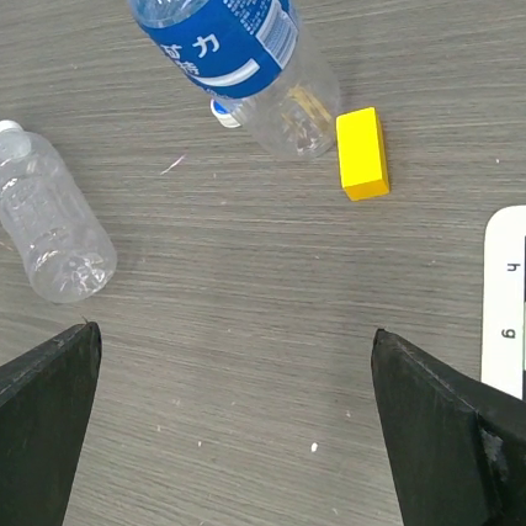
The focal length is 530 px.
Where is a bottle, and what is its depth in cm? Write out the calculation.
Pixel: (49, 222)
Endpoints: (5, 228), (79, 191)
Apparent span = √((79 - 5)² + (228 - 191)²) = 83 px
Physical span ≈ 6.2 cm
Depth = focal length · physical span / apparent span = 530 · 6.2 / 83 = 39.6 cm
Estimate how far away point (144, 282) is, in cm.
41.1
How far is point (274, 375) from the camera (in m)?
0.346
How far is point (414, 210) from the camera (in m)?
0.330
